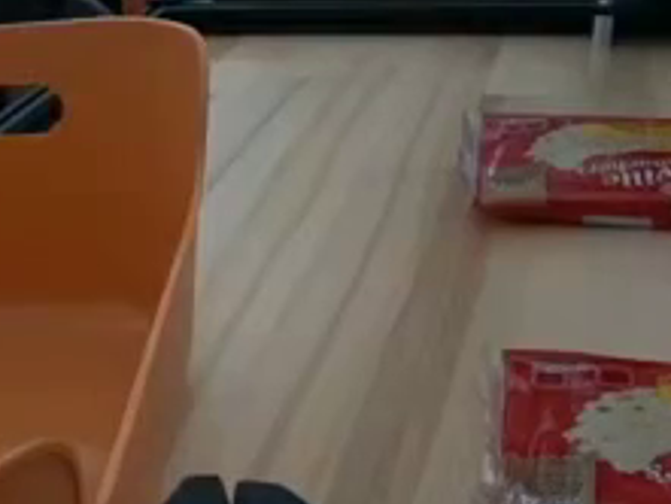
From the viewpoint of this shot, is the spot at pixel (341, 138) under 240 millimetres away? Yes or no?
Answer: no
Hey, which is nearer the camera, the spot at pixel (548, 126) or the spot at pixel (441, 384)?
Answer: the spot at pixel (441, 384)
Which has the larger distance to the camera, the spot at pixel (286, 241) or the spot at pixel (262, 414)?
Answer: the spot at pixel (286, 241)
